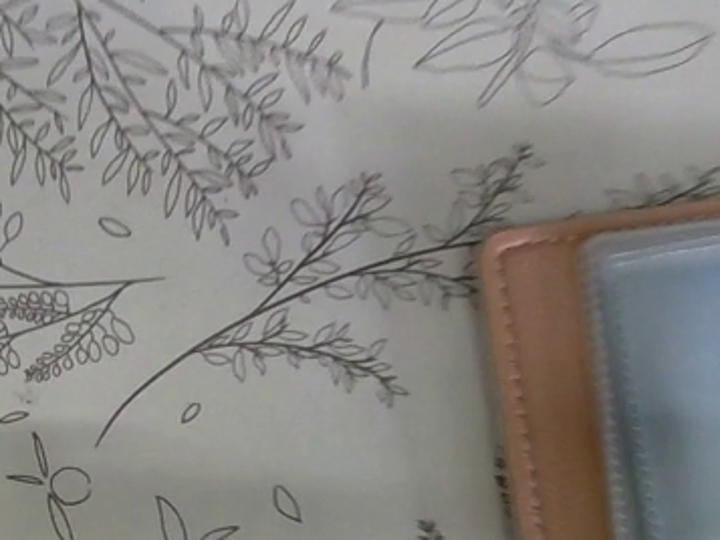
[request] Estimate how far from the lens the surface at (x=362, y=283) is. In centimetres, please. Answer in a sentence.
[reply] The depth at the surface at (x=362, y=283) is 13.3 cm.
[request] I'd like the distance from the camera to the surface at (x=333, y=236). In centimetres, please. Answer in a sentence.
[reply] In this image, the depth of the surface at (x=333, y=236) is roughly 13.3 cm.
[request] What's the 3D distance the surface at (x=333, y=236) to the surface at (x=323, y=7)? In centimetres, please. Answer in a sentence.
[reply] The segment joining the surface at (x=333, y=236) and the surface at (x=323, y=7) has a length of 4.0 cm.
